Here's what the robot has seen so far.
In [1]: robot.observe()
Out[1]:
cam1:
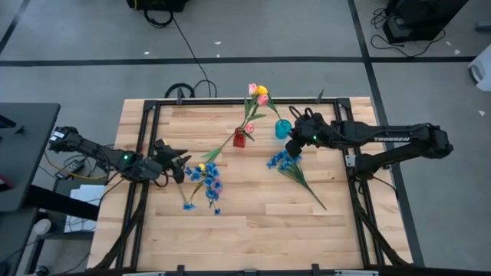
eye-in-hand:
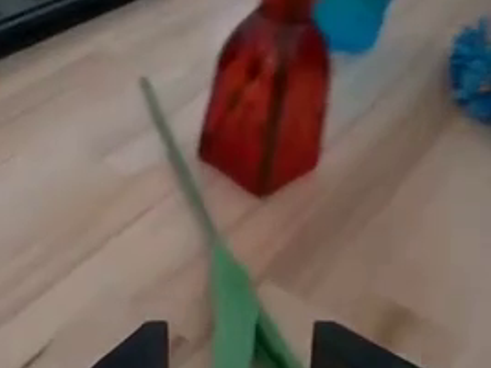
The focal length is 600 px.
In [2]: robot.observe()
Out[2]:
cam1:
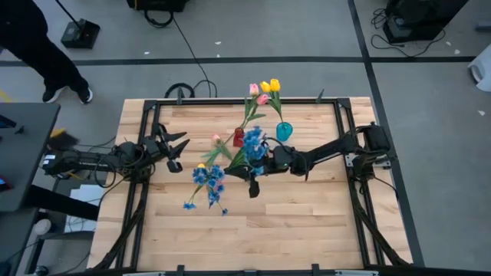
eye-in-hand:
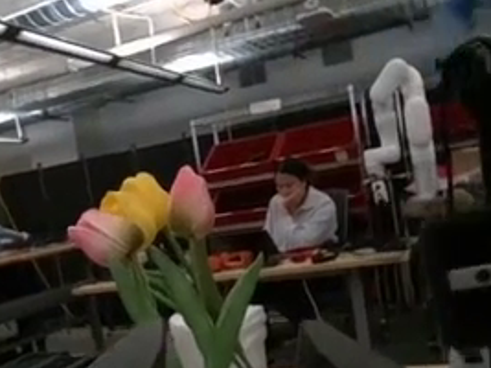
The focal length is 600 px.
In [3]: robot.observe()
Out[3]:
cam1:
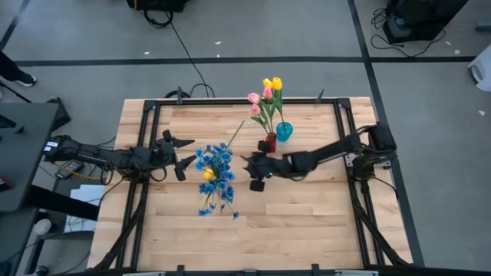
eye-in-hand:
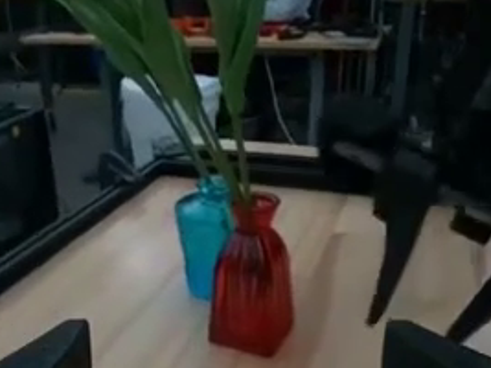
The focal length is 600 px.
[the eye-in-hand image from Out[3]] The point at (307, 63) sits 315.3 cm from the camera.
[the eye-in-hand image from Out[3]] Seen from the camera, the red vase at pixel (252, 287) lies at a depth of 41.3 cm.
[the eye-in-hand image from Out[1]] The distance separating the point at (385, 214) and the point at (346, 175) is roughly 3.6 cm.
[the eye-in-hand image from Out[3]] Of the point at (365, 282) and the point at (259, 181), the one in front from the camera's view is the point at (365, 282).
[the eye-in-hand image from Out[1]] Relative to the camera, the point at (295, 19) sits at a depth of 29.1 cm.
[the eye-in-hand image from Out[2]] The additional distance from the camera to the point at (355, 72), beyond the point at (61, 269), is 151.0 cm.
